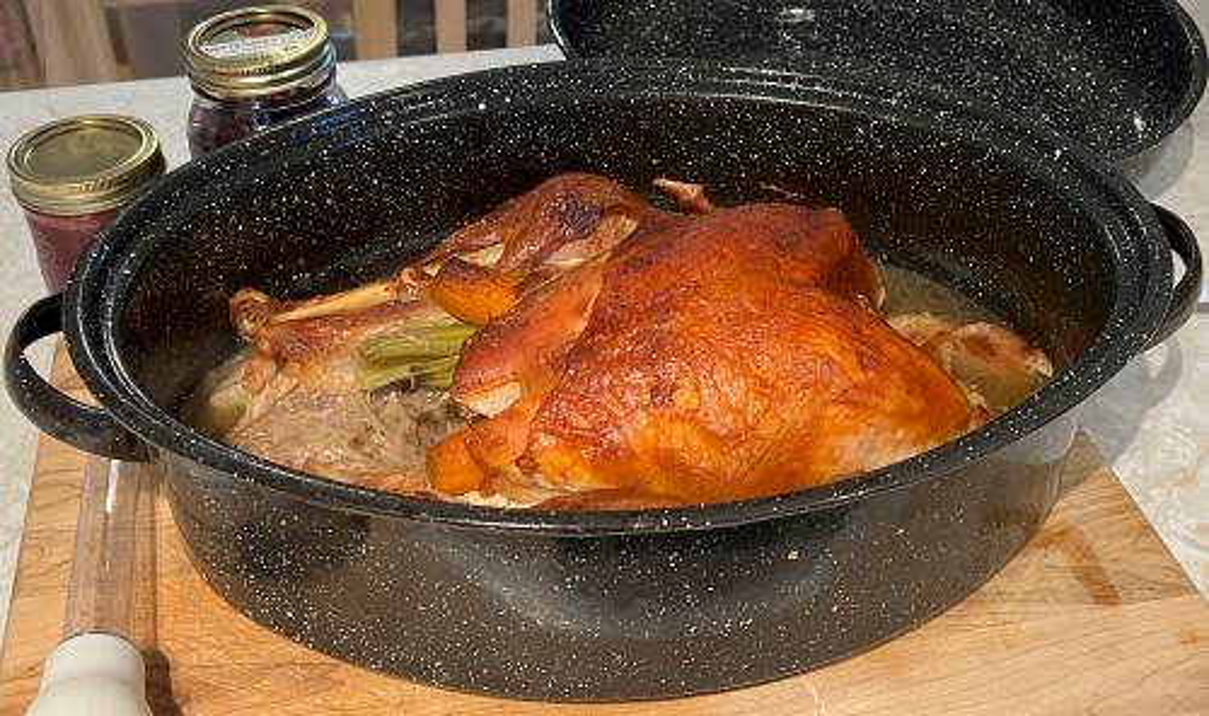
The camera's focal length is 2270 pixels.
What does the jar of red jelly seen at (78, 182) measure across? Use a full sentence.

The estimated width of the jar of red jelly seen at (78, 182) is 77mm.

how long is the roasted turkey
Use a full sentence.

The physical length of the roasted turkey comes to roughly 348mm.

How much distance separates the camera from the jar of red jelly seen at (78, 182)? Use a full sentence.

The distance from the camera to the jar of red jelly seen at (78, 182) is 1075mm.

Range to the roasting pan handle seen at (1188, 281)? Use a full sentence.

The roasting pan handle seen at (1188, 281) lies at roughly 944mm from the camera.

